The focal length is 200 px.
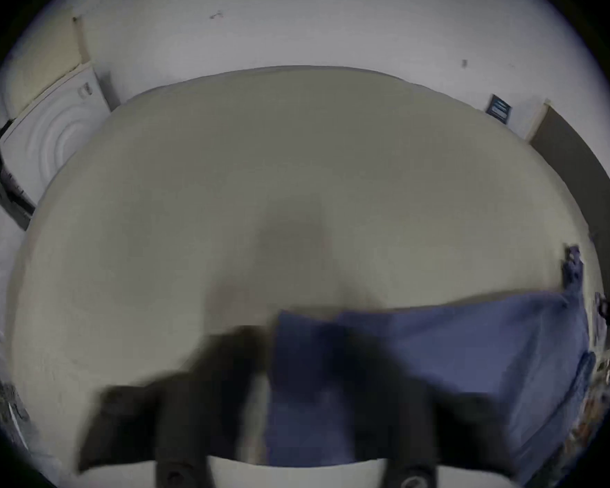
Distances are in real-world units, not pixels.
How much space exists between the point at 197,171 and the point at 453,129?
0.426 metres

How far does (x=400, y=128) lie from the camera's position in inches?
8.76

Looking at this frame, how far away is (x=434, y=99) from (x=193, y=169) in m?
0.602

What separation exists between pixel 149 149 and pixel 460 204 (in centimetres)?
38.2

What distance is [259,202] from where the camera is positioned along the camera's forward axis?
0.143 meters

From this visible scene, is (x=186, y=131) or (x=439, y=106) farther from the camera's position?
(x=439, y=106)

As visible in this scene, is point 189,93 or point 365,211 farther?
point 189,93

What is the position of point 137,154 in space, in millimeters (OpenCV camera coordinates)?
(-235, -128, 191)

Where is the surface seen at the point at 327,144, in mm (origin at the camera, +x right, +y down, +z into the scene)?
(24, -102, 185)

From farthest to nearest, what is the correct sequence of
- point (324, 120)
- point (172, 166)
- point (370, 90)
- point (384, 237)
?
point (370, 90)
point (324, 120)
point (172, 166)
point (384, 237)

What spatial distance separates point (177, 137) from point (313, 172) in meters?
0.204

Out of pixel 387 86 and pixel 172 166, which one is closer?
pixel 172 166

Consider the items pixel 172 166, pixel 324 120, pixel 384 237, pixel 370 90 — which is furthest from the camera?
pixel 370 90

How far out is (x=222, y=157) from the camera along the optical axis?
0.173m

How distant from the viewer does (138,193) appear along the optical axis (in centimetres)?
15.0

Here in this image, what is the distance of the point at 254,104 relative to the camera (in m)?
0.248

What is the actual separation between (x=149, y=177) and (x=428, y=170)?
30.2 centimetres

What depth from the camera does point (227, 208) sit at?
0.141m

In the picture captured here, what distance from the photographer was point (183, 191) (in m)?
0.149

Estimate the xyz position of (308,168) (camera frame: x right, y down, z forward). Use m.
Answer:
(0.003, -0.066, 0.163)

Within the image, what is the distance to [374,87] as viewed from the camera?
0.346 metres

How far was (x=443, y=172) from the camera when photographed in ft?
0.583

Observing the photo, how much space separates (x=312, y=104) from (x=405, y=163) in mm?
172
